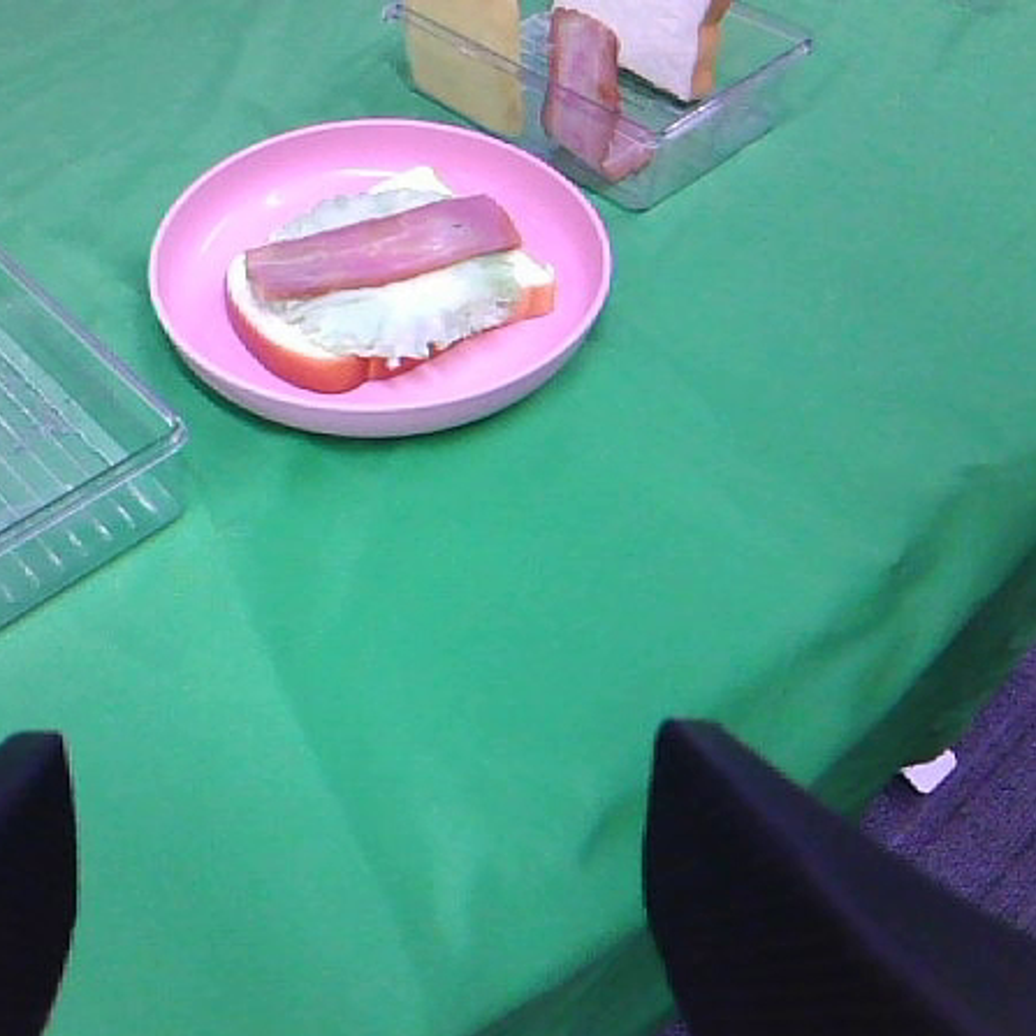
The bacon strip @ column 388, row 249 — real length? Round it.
Roughly 13 cm.
